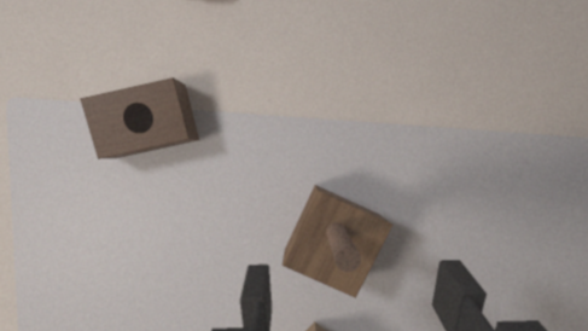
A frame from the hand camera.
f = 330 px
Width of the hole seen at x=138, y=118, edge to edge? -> 0.9 inches.
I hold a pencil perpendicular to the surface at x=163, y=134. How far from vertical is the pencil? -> 0°.
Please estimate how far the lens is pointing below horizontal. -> 88°.
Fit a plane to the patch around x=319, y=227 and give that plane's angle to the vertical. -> 89°.
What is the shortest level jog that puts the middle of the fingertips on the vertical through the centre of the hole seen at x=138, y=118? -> 6.5 inches.
